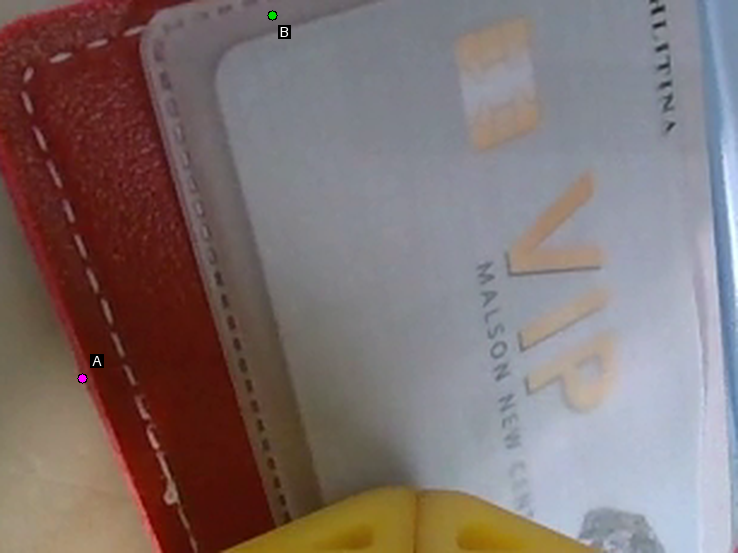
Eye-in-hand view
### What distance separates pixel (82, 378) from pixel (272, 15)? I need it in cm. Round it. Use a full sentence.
As the crow flies, pixel (82, 378) to pixel (272, 15) is 3 cm.

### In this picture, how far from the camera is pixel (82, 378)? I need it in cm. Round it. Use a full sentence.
Pixel (82, 378) lies at roughly 8 cm from the camera.

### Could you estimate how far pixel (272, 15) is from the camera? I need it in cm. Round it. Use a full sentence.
Pixel (272, 15) has a depth from the camera of 7 cm.

